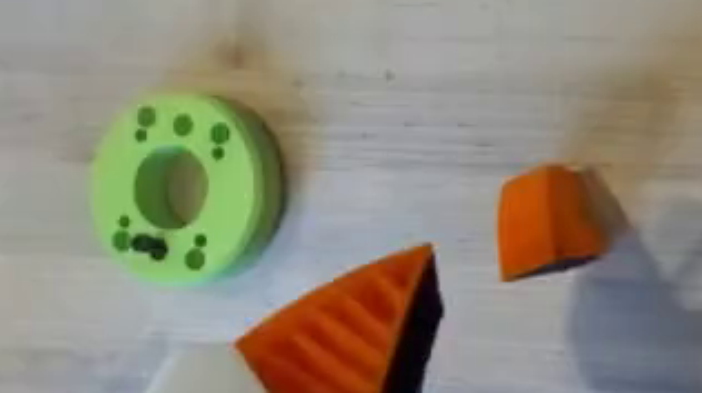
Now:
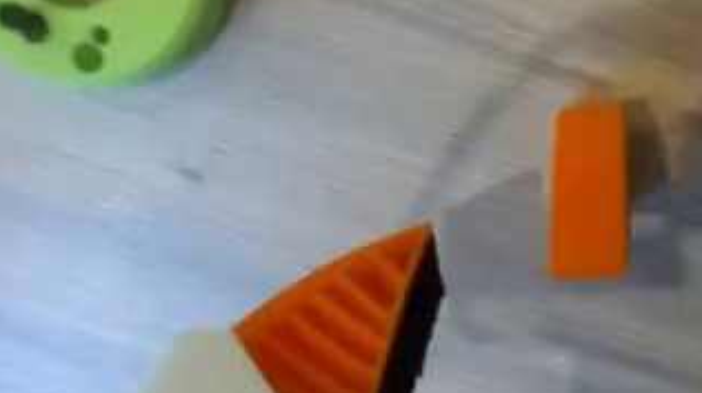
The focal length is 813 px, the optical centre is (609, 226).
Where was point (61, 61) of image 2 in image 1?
[178, 267]
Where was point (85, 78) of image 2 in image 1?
[195, 277]
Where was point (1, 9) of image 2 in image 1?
[135, 241]
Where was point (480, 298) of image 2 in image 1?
[513, 365]
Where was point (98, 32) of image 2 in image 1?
[199, 238]
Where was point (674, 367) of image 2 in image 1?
[685, 379]
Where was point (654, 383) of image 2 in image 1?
out of view
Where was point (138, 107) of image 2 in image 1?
[236, 291]
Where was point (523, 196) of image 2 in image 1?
hidden
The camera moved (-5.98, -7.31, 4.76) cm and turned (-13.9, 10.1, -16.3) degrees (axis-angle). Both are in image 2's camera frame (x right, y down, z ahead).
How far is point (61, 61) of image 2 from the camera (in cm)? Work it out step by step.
In image 1: (178, 267)
Lens distortion: small
With the camera's turn undone = (178, 267) rotated by (13.9, -10.1, 16.3) degrees = (-10, -105)
Disparity in y = -105 − 61 = -166 px
Pixels from centre = -105 − 226 = -331 px
Depth = (focal length × move down − pixels from centre × move ahead) ÷ disparity = (813 × (-7.31) − (-331) × 4.76) ÷ (-166) = (-5943.03 − (-1575.56)) ÷ (-166) = -4367.47 ÷ (-166) = 26.3 cm
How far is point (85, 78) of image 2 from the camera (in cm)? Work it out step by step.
In image 1: (195, 277)
Lens distortion: small
With the camera's turn undone = (195, 277) rotated by (13.9, -10.1, 16.3) degrees = (10, -86)
Disparity in y = -86 − 78 = -164 px
Pixels from centre = -86 − 226 = -312 px
Depth = (focal length × move down − pixels from centre × move ahead) ÷ disparity = (813 × (-7.31) − (-312) × 4.76) ÷ (-164) = (-5943.03 − (-1485.12)) ÷ (-164) = -4457.91 ÷ (-164) = 27.2 cm
